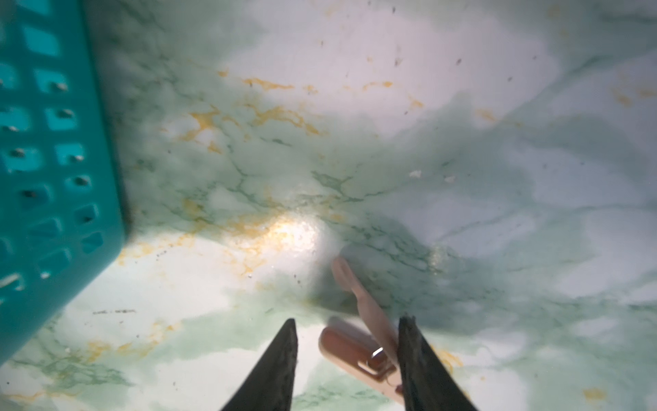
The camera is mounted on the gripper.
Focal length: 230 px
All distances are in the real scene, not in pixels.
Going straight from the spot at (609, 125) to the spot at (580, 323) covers 77 mm.
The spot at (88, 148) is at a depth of 83 mm.
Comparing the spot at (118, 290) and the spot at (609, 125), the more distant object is the spot at (118, 290).
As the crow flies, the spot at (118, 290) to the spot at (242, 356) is 70 mm.
